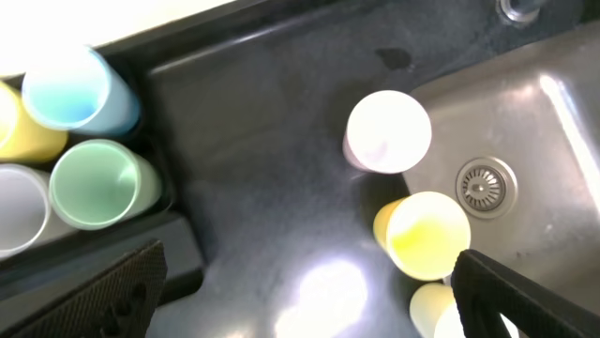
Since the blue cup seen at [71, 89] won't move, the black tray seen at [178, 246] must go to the left in the image to meet it.
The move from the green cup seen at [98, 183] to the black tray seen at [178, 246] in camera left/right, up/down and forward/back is 6.1cm to the right, 7.2cm down and 4.5cm forward.
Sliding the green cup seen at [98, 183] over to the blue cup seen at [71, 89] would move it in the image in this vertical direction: up.
